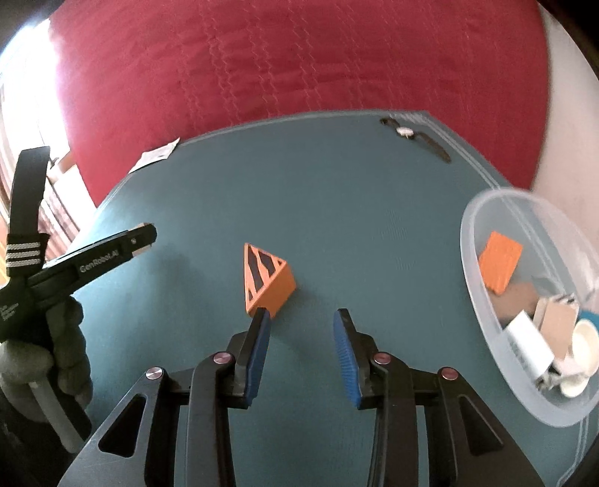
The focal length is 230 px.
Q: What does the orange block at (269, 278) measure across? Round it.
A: 3 centimetres
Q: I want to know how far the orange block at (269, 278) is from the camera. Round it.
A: 14 centimetres
